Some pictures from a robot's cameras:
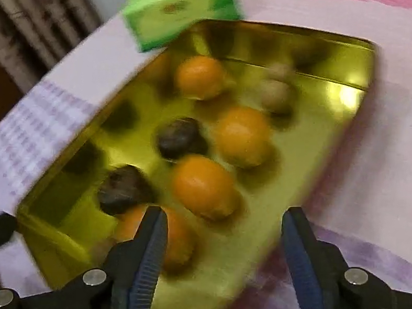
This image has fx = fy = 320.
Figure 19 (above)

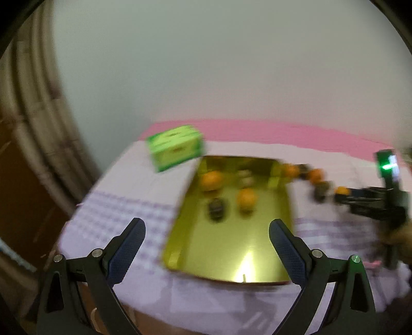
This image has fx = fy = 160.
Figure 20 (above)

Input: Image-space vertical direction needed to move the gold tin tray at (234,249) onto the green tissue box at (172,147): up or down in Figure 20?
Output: up
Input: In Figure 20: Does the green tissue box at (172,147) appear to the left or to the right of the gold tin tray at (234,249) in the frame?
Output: left
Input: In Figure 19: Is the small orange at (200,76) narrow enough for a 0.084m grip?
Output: yep
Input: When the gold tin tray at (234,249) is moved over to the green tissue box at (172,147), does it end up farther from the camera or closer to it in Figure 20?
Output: farther
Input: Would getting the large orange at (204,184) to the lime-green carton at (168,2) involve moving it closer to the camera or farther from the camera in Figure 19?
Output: farther
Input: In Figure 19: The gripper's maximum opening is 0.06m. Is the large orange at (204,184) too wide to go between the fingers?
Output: nope
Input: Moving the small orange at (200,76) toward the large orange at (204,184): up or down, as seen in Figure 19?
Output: down
